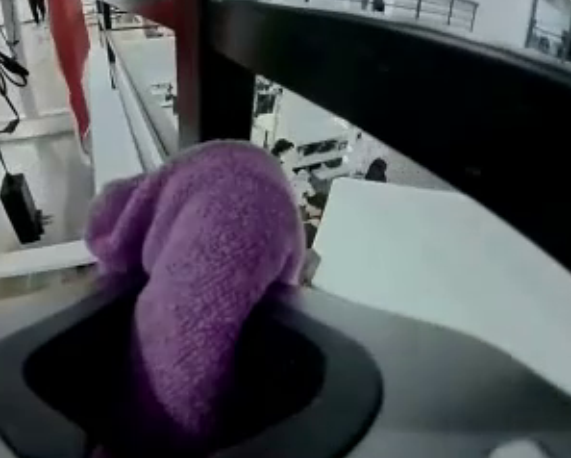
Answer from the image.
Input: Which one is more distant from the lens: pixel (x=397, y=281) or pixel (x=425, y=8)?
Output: Pixel (x=425, y=8)
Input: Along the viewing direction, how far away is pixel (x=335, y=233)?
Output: 8.1 ft
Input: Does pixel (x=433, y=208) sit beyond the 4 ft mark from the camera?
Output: Yes
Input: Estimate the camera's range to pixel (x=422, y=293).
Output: 6.3 ft
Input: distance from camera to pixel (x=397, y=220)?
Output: 6.5 ft
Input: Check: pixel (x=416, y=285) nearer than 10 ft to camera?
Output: Yes
